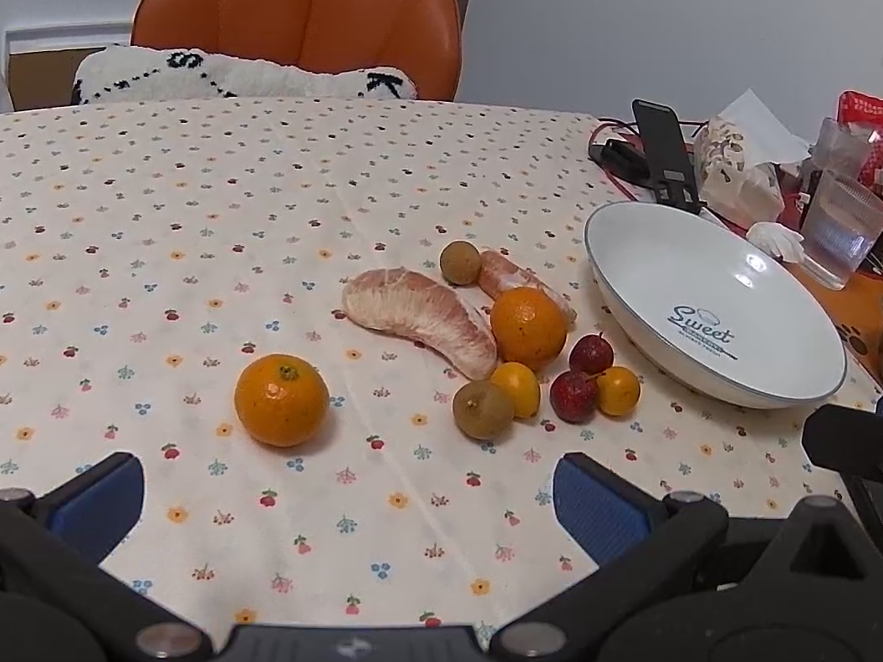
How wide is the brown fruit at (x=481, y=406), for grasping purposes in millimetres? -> approx. 26 mm
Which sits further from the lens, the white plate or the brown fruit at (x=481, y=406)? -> the white plate
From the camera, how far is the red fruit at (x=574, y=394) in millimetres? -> approx. 289 mm
